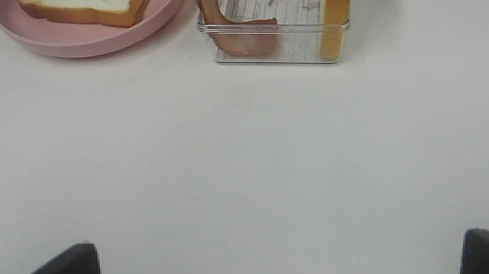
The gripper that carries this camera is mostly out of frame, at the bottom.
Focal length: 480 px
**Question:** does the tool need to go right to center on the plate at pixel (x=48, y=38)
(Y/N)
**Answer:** N.

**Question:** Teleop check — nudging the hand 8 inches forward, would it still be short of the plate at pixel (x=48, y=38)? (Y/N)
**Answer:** Y.

